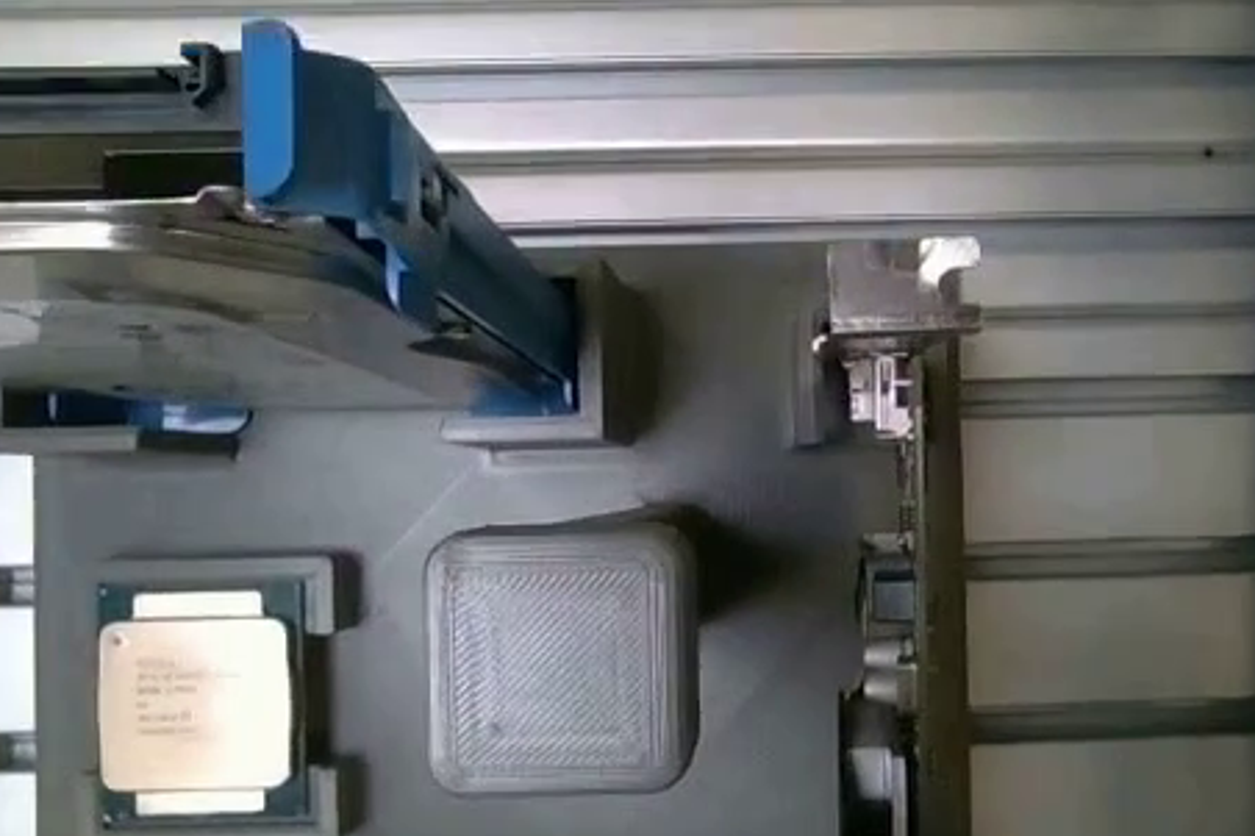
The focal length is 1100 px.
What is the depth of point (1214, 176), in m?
0.265
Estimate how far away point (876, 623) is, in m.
0.187
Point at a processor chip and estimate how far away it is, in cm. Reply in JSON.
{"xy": [195, 690], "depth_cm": 23.4}
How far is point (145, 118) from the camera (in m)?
0.106
